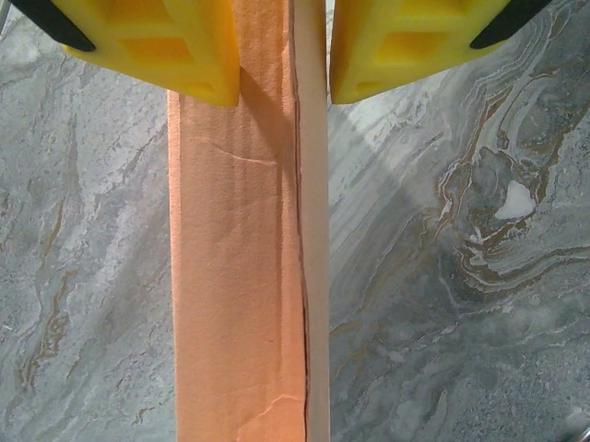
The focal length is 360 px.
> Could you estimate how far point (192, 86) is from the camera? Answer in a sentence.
The camera is 7.8 cm from point (192, 86).
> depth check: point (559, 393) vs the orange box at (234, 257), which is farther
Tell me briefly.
Probably point (559, 393).
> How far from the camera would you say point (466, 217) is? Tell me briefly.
Estimated at 19.2 cm.
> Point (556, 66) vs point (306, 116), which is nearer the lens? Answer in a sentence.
Point (306, 116) is closer to the camera.
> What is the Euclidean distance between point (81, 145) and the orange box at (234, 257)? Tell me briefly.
Best guess: 15.1 cm.
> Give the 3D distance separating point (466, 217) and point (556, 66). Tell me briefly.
Close to 9.0 cm.
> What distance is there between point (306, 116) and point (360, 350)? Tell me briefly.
Roughly 15.1 cm.
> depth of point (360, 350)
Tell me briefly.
Looks like 19.8 cm.
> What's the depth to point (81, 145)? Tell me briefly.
Depth: 19.6 cm.
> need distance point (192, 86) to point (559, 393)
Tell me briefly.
approx 24.0 cm
